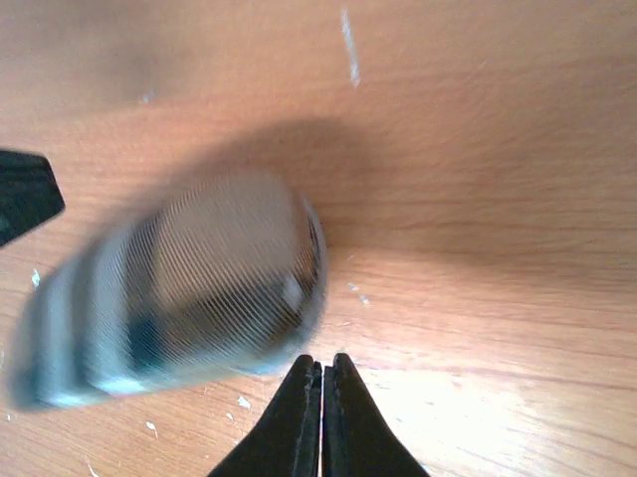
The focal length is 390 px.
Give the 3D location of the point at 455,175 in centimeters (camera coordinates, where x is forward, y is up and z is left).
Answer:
(11.5, 1.8, -4.0)

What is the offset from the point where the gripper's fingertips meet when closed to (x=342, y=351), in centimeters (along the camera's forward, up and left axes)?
(4.5, -0.9, -0.7)

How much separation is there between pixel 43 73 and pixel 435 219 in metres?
0.200

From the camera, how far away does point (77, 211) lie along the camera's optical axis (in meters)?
0.196

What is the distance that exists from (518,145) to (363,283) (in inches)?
2.48

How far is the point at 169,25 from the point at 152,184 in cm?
6.4

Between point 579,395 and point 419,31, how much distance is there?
11.4 cm

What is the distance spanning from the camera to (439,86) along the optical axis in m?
0.112

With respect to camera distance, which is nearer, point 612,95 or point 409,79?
point 612,95

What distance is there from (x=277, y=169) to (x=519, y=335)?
3.74 inches

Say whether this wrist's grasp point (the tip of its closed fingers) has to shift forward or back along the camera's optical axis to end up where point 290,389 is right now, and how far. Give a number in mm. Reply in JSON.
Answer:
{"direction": "back", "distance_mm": 23}

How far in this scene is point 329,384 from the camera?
3.04 inches

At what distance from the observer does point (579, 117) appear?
3.89 inches

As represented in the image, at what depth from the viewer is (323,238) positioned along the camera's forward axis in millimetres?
135

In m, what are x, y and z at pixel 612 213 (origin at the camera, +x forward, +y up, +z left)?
(0.099, 0.006, -0.076)

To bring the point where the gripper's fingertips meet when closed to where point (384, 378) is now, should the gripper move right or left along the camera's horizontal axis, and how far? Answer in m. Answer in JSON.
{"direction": "right", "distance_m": 0.022}

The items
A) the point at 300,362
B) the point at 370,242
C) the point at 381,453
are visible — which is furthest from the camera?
the point at 370,242

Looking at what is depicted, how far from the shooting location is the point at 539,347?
0.367 ft

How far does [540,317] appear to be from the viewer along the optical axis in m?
0.111

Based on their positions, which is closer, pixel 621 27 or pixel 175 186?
pixel 621 27

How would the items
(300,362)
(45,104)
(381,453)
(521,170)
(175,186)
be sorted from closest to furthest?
(381,453) < (300,362) < (521,170) < (175,186) < (45,104)

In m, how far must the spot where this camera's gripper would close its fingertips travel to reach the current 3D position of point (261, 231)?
0.039

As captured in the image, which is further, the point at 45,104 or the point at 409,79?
the point at 45,104

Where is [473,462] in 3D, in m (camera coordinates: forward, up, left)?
(0.126, -0.074, -0.051)

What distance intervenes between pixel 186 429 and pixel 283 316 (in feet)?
0.410

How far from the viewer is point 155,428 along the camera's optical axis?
7.75 inches

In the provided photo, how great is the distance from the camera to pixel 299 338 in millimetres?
106
